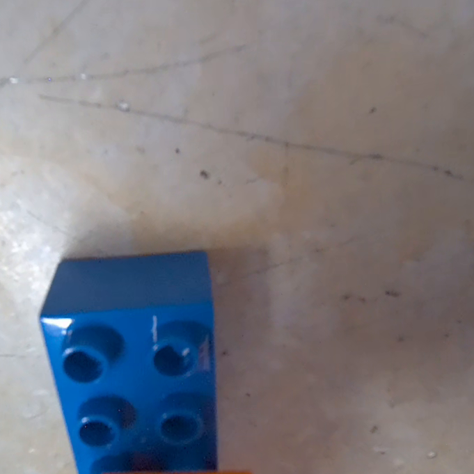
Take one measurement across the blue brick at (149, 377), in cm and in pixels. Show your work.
Physical size ≈ 3.0 cm
Edge pixels: (56, 387), (214, 371)
Apparent size = √((214 − 56)² + (387 − 371)²) = 159 px
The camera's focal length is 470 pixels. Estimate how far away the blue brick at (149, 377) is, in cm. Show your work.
Depth = focal length × physical size ÷ apparent size = 470 × 3.0 ÷ 159 = 8.9 cm
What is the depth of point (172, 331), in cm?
8.5
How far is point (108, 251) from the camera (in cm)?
10.0
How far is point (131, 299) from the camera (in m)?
0.087
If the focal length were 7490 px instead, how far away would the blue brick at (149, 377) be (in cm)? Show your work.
Depth = focal length × physical size ÷ apparent size = 7490 × 3.0 ÷ 159 = 141.3 cm
